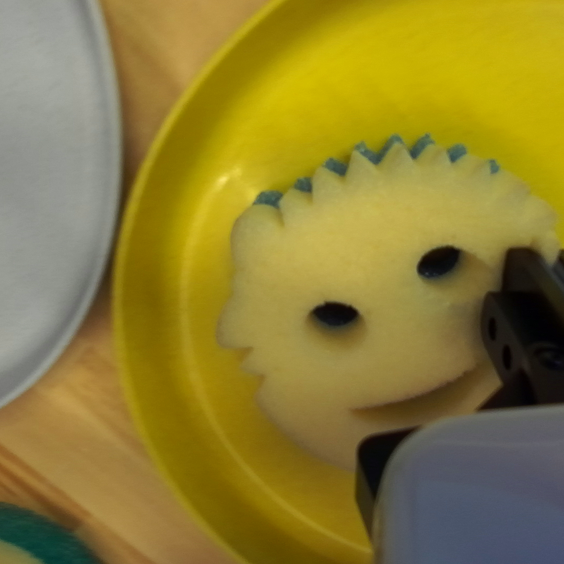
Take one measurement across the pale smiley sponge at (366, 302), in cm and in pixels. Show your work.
Real size ~ 9.9 cm
Opposite edges: (241, 366), (552, 208)
Apparent size = sqrt((552 - 241)**2 + (366 - 208)**2) = 349 px
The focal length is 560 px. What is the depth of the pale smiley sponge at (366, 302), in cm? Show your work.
Depth = focal length * real size / apparent size = 560 * 9.9 / 349 = 15.9 cm
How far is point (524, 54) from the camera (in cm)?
16.5
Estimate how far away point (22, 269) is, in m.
0.213
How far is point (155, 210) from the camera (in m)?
0.184
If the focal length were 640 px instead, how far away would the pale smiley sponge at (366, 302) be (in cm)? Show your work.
Depth = focal length * real size / apparent size = 640 * 9.9 / 349 = 18.2 cm
